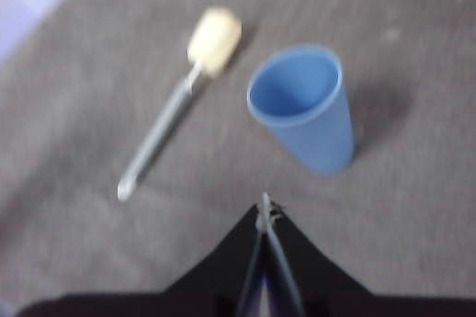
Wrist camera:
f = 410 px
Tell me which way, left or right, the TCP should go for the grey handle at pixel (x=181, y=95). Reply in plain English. The lateral correction needed for the grey handle at pixel (x=181, y=95) is to the left.
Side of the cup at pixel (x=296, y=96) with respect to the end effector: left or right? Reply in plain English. The cup at pixel (x=296, y=96) lies to the gripper's right.
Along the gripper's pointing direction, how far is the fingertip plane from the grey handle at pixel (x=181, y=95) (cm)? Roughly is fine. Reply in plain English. The grey handle at pixel (x=181, y=95) lies ahead of the gripper tips, along the gripper axis, by 41 cm.
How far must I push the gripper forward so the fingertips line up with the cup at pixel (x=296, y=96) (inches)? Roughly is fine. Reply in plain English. Counting only the direction the gripper points, the cup at pixel (x=296, y=96) is ahead of the jaw tips by 11 in.
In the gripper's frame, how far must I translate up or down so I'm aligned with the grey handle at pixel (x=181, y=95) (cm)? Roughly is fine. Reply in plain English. The TCP, moving up or down in gripper coordinates to center on the grey handle at pixel (x=181, y=95), needs to go 7 cm down.
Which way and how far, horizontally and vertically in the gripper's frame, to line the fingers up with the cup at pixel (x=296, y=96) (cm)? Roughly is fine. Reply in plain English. In the gripper frame, pointing the fingers straight at the cup at pixel (x=296, y=96) calls for a shift of 3 cm right and 4 cm down.
